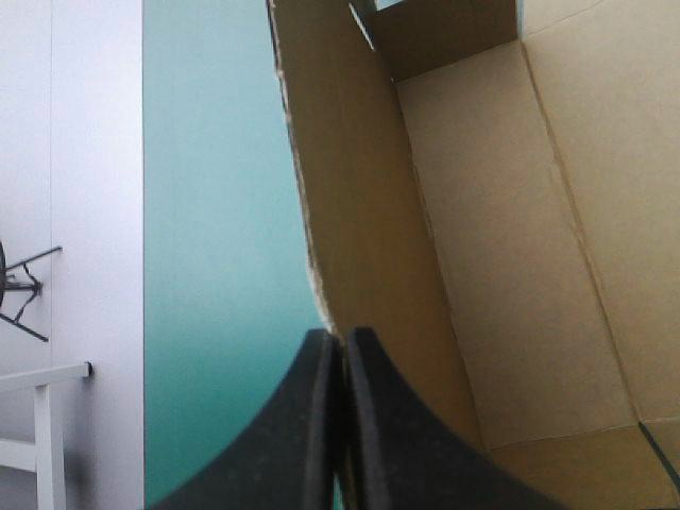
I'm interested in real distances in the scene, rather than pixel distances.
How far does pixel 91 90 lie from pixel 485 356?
88.21 inches

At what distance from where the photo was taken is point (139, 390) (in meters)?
1.854

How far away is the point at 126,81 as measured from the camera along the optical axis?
2.034 m

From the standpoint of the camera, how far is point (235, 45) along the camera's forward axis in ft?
1.813

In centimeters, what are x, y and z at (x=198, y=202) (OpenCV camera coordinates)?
(-15.0, -2.9, 57.2)

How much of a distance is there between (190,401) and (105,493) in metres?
1.706

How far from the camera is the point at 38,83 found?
2384 millimetres

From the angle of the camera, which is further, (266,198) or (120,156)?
(120,156)

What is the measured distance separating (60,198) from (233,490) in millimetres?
2448

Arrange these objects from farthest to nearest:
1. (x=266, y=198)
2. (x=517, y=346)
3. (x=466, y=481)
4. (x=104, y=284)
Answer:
(x=104, y=284) → (x=266, y=198) → (x=517, y=346) → (x=466, y=481)

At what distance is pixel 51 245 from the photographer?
2225 mm

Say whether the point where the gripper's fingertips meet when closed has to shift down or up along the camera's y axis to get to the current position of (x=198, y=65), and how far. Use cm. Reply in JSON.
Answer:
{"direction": "up", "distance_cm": 21.2}

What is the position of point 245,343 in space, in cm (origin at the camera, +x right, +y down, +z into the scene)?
(-9.0, 11.5, 52.5)

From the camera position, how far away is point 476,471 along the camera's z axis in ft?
0.215

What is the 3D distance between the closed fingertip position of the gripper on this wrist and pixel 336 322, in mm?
10

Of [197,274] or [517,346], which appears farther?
[197,274]

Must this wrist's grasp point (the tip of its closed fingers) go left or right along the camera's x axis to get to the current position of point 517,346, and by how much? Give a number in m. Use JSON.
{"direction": "right", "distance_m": 0.101}

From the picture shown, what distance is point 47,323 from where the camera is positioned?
7.234ft

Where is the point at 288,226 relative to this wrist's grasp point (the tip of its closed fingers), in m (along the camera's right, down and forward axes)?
(-0.047, -0.034, 0.385)

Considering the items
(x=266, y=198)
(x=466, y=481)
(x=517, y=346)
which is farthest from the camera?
(x=266, y=198)

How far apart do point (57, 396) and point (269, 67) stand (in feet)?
6.104

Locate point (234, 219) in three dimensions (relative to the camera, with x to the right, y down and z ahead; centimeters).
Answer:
(-10.5, -1.0, 54.3)

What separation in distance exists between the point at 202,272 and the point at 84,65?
6.577ft

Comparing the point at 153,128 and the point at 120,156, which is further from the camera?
the point at 120,156

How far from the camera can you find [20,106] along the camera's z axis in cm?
244.6

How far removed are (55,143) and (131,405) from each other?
3.822 feet

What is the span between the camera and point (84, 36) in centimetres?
222.0
